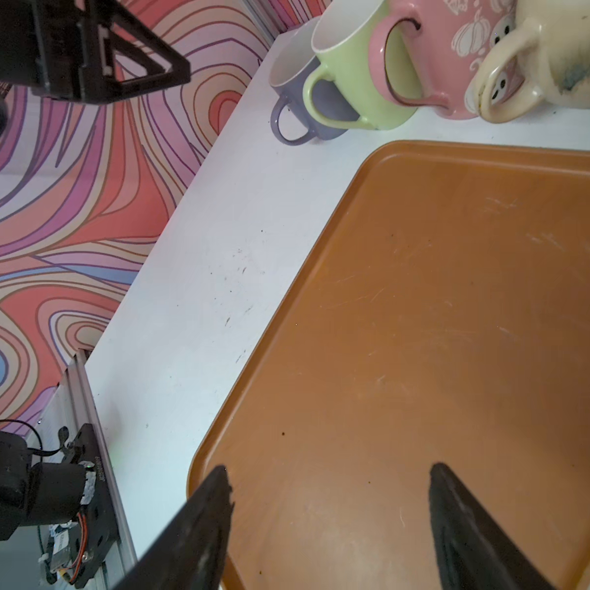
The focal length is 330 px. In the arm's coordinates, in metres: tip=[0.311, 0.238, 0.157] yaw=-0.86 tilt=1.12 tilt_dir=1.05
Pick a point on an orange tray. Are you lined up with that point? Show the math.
Orange tray: pixel (508, 306)
Going straight down, the gripper lands at: (454, 492)
Gap right in the image ≈ 0.057 m
Gap up in the image ≈ 0.098 m
Image right, in the arm's axes = (cos(yaw), sin(yaw)) = (cos(-0.86), sin(-0.86)) = (0.652, -0.758)
Image up, in the arm's axes = (-sin(yaw), cos(yaw)) = (0.758, 0.652)
Move = gap right × image right + gap up × image up = 0.057 × (0.652, -0.758) + 0.098 × (0.758, 0.652) = (0.111, 0.021) m
Target = tip + move = (0.311, 0.238) + (0.111, 0.021) = (0.422, 0.259) m
Length of the move = √(0.111² + 0.021²) = 0.113 m
Lined up (within 0.02 m)? 0.113 ≥ 0.02, so no
